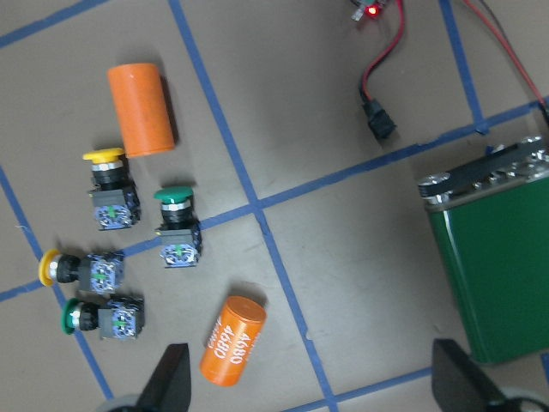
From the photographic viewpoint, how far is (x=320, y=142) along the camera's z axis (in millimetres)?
401

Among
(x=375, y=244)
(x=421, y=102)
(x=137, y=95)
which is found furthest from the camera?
(x=375, y=244)

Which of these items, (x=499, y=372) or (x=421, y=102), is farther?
(x=499, y=372)

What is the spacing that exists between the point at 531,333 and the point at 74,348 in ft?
1.542

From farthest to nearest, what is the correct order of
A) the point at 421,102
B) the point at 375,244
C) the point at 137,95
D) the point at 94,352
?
the point at 94,352
the point at 375,244
the point at 421,102
the point at 137,95

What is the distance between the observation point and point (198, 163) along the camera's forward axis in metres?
0.411

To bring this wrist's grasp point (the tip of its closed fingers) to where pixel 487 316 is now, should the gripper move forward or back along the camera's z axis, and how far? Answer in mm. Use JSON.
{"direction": "forward", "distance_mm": 188}

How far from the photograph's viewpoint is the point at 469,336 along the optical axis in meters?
0.362

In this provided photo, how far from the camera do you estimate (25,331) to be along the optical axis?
451 millimetres

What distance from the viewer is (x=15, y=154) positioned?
41.5cm

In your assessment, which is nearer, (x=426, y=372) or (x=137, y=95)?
(x=137, y=95)

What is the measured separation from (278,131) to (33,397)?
423 mm

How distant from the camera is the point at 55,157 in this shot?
41.5 centimetres

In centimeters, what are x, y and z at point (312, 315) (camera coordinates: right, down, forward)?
(3.9, 11.8, 43.6)

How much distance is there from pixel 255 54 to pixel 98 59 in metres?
0.156

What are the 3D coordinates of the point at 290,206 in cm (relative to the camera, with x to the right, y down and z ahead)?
(1.4, -0.1, 41.4)

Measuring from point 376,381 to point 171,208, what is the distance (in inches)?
11.66

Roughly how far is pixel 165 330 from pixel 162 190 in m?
0.163

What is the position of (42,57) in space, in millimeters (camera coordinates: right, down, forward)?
(-234, -149, 395)

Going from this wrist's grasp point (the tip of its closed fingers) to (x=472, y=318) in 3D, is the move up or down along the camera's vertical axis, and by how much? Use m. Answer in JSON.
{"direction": "down", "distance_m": 0.040}

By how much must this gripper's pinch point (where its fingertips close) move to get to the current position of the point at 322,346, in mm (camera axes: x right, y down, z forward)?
(38, 97, 282)

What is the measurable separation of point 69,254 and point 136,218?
92 mm

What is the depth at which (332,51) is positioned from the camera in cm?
38.5

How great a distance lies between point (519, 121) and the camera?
0.391m

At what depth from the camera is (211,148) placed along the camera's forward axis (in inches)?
16.02

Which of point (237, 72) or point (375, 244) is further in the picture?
point (375, 244)

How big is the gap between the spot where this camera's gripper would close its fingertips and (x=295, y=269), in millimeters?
267
